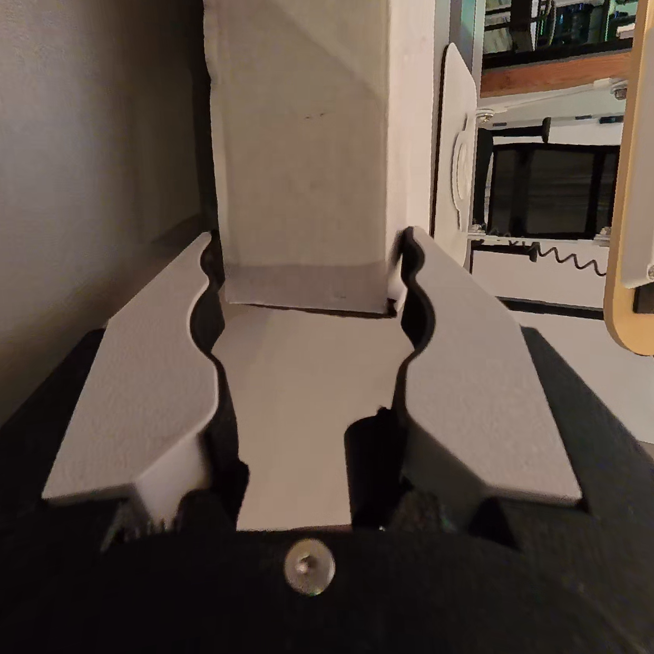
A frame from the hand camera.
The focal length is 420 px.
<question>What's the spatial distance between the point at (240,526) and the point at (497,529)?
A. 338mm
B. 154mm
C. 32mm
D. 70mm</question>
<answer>B</answer>
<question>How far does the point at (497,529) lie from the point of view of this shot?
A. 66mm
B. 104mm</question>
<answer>A</answer>
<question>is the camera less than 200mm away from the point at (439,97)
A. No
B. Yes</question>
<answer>A</answer>
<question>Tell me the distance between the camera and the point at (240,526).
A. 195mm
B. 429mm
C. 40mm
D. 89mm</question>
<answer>A</answer>
